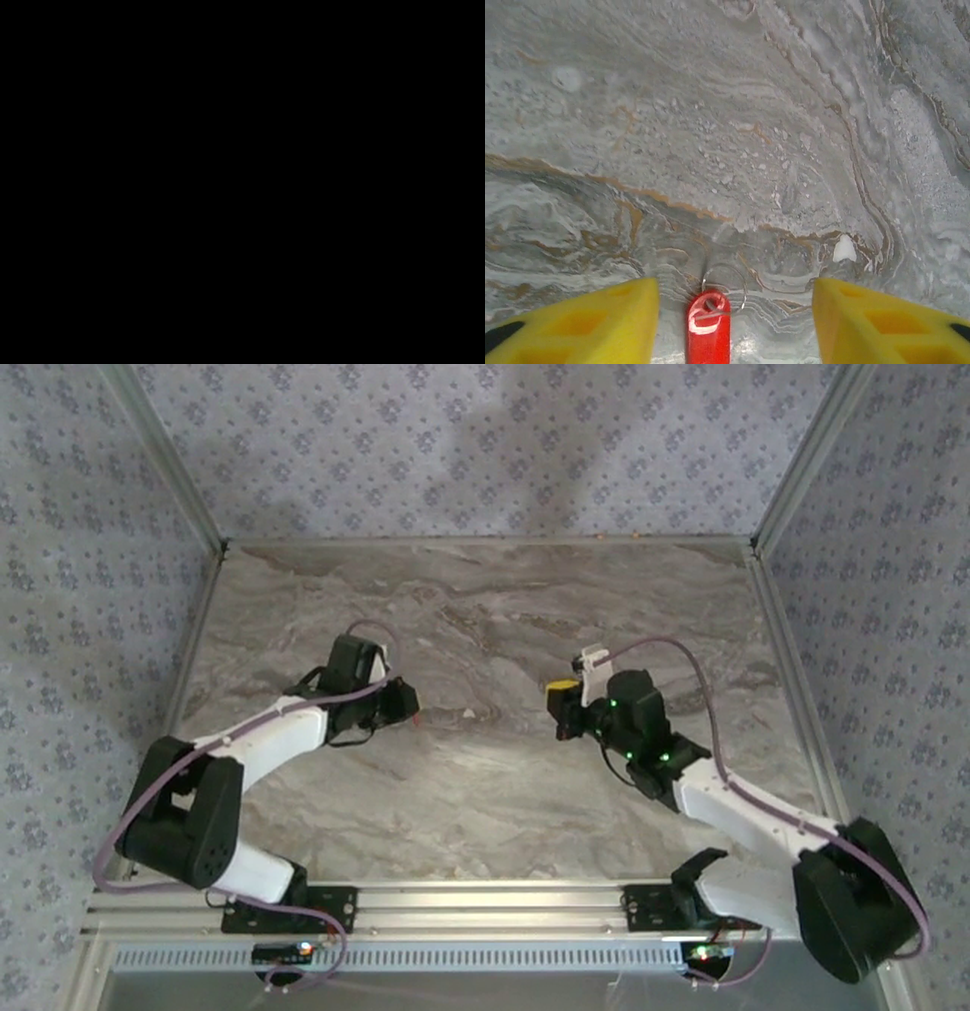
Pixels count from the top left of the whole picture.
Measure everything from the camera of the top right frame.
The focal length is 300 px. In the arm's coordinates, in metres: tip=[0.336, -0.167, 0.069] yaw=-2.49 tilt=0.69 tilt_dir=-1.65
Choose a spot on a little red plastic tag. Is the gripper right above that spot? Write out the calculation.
Little red plastic tag: at (708, 331)
Going straight down, the gripper lands at: (679, 261)
Offset right in the picture: about 0.014 m
Offset up in the picture: about -0.035 m
Picture right, in the arm's axes = (cos(yaw), sin(yaw)) = (cos(-2.49), sin(-2.49)) = (-0.795, -0.606)
Picture up, in the arm's axes = (-sin(yaw), cos(yaw)) = (0.606, -0.795)
Move = offset right * picture right + offset up * picture up = 0.014 * (-0.795, -0.606) + (-0.035) * (0.606, -0.795) = (-0.032, 0.019) m
Goal = tip + move = (0.336, -0.167) + (-0.032, 0.019) = (0.304, -0.148) m
Distance to move = sqrt((-0.032)^2 + 0.019^2) = 0.037 m
Lined up (within 0.02 m)? 0.037 >= 0.02, so no
